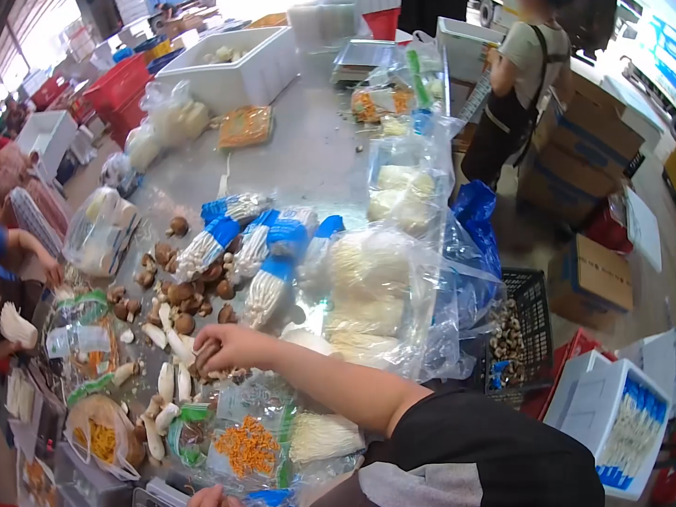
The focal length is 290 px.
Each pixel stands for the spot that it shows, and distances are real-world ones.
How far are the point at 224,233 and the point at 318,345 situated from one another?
33.3cm

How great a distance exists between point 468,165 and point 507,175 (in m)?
0.630

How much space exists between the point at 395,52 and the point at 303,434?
1343 millimetres

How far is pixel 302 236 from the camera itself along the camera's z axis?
59.8 cm

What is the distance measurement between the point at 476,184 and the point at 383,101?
0.405 meters

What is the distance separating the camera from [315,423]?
0.448 m

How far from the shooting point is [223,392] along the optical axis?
1.626 feet

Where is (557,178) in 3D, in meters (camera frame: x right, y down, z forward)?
(1.253, -0.414, 1.224)

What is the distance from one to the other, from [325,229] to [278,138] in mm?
497

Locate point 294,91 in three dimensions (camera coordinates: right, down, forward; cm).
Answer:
(-17.8, -70.1, 109.1)

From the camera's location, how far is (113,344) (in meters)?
0.555

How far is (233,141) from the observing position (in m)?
0.872

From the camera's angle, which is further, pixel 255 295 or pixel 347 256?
pixel 255 295

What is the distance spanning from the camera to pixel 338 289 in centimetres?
51.1

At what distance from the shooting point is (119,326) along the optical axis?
61.0cm

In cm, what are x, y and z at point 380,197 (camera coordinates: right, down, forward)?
(9.8, -12.7, 64.5)

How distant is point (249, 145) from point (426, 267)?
0.708m

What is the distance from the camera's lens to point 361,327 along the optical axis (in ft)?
1.646

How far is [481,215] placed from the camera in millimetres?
776
